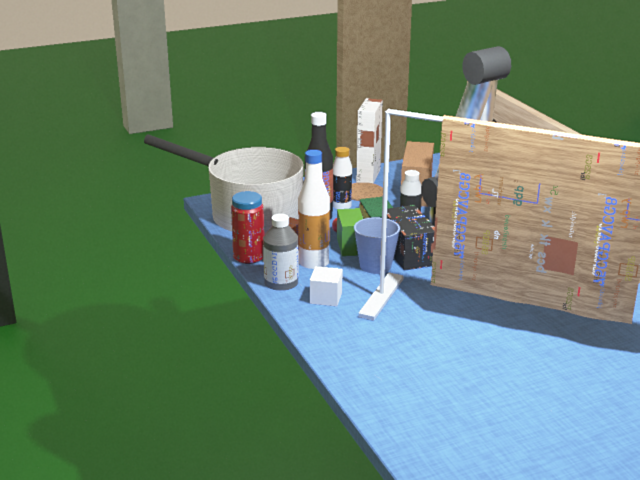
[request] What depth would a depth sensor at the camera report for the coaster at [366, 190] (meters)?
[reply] 2.23m
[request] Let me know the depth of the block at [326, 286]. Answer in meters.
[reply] 1.77m
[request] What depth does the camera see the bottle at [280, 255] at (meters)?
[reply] 1.80m
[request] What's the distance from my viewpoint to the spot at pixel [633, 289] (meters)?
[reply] 1.60m
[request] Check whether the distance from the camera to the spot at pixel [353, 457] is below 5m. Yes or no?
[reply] yes
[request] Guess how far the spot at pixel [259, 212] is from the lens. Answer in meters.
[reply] 1.88m
